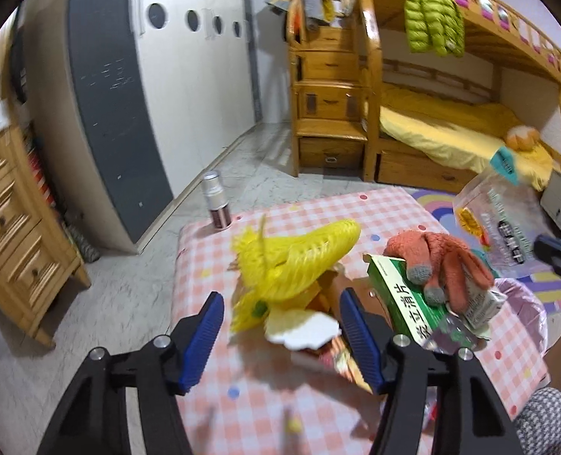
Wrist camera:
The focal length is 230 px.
closer to camera: pixel 175,149 or pixel 226,356? Answer: Pixel 226,356.
From where this photo was taken, how far away is pixel 323,388? Roughly is fine. Answer: It's about 18 cm away.
How far back from the lens is pixel 164,210? Roughly is fine. Answer: That's 113 cm.
depth check: pixel 180,364 vs pixel 194,117, which is farther Answer: It's pixel 194,117.
How far from pixel 180,364 is pixel 175,149? Roughly is fine. Answer: Roughly 132 cm in a straight line.
Roughly how far is pixel 164,210 from pixel 396,116 in the actual scene? Roughly is fine. Answer: It comes to 147 cm.
